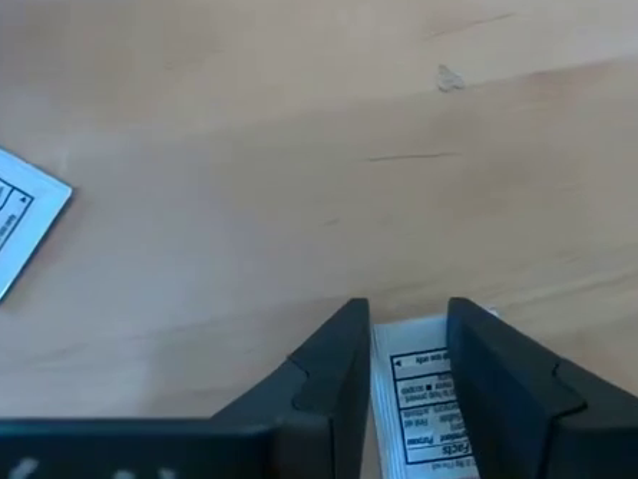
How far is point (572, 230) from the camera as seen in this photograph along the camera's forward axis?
98 mm

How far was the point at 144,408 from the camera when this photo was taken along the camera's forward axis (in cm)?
10.5

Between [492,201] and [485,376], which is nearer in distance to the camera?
[485,376]

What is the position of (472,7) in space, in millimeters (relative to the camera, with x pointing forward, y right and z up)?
(107, 36, 55)

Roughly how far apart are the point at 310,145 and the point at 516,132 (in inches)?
1.87

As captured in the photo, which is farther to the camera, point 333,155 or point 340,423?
point 333,155

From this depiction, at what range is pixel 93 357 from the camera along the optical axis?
0.11 m

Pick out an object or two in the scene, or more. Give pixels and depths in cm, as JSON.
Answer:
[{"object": "packet", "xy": [412, 385], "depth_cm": 9.8}]

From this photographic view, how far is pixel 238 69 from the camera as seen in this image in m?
0.11

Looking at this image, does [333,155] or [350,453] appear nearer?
[350,453]

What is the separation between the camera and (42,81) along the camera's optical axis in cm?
11.7

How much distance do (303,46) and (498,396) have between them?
0.09m

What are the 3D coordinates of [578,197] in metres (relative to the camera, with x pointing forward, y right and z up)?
(0.099, 0.059, 0.010)

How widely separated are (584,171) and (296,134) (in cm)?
6.7

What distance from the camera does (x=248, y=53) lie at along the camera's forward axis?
0.11 metres

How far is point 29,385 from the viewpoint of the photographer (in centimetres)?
10.9

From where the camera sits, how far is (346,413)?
6.7cm
